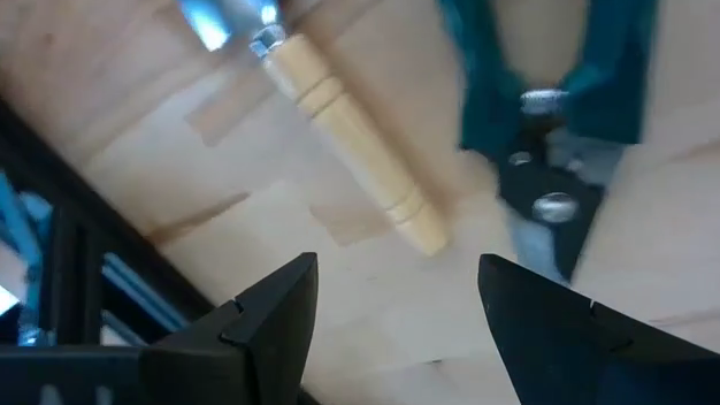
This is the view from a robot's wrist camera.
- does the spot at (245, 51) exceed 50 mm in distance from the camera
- yes
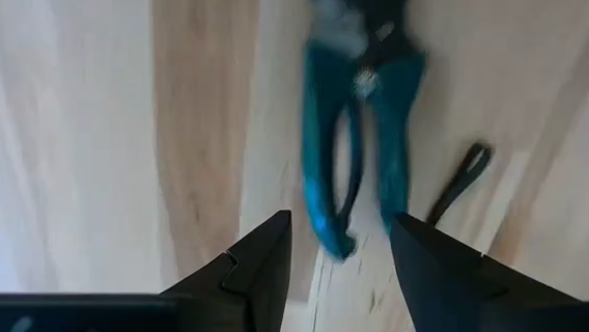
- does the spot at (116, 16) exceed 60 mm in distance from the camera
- yes
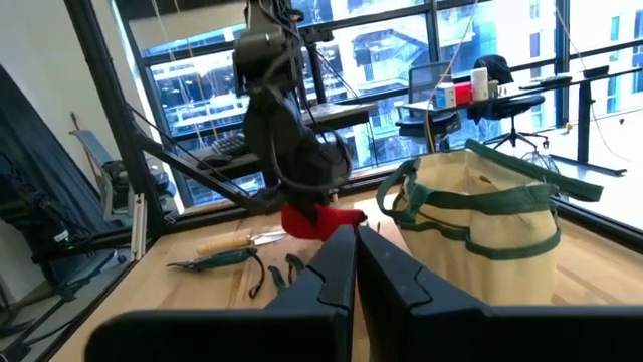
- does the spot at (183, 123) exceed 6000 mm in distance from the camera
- no
